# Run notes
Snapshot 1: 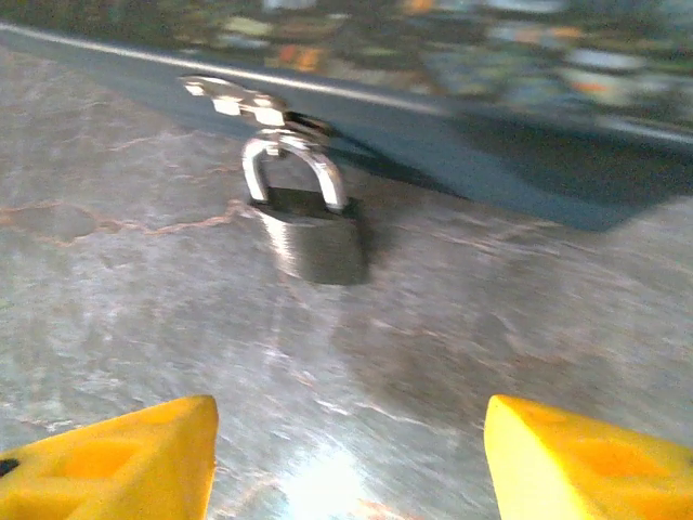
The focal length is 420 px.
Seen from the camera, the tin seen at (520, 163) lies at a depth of seventy millimetres.
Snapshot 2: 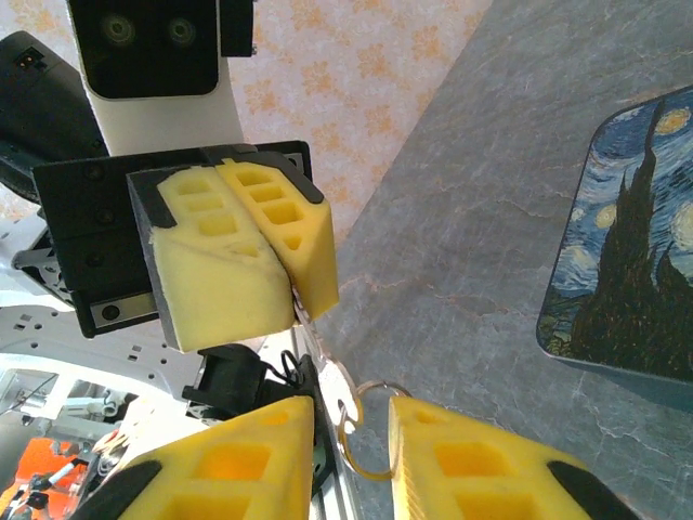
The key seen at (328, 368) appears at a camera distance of ninety-five millimetres.
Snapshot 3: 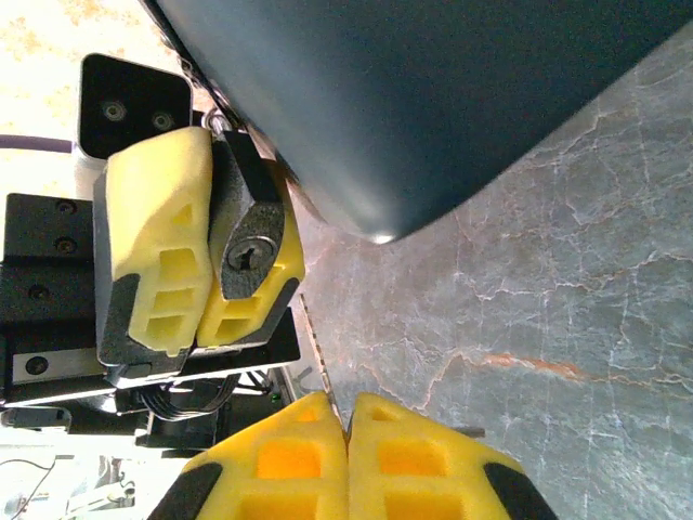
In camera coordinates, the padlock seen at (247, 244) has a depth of one hundred seven millimetres.
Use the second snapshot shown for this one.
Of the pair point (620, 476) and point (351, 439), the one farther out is point (351, 439).
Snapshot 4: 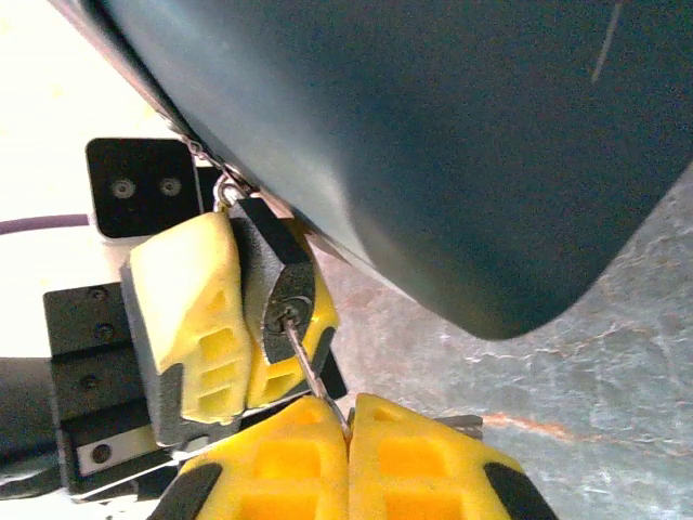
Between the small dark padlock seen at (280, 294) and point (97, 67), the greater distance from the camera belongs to point (97, 67).
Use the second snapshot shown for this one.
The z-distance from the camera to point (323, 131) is seven hundred four millimetres.
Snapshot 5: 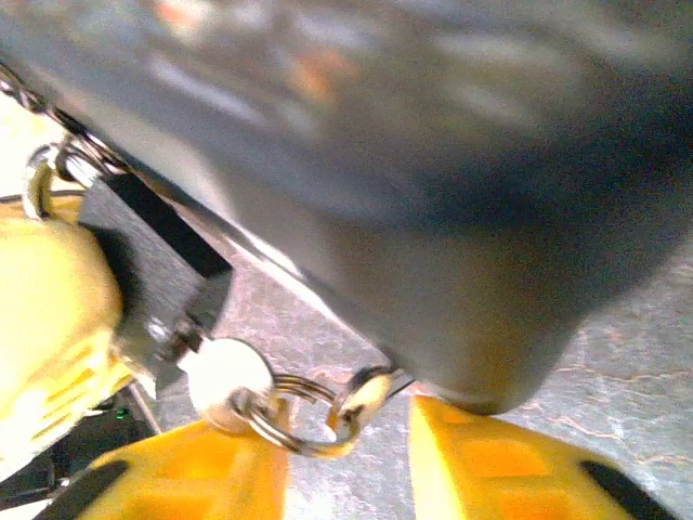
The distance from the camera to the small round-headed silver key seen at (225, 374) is seventy-five millimetres.
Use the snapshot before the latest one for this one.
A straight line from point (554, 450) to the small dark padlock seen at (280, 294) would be one hundred forty-one millimetres long.
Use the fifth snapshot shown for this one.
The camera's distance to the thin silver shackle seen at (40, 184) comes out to eighty millimetres.
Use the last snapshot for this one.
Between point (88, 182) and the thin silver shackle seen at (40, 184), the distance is twelve millimetres.
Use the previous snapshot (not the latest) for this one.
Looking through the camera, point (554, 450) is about one hundred seventy-one millimetres away.
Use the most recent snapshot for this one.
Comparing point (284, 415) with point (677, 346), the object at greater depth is point (677, 346).
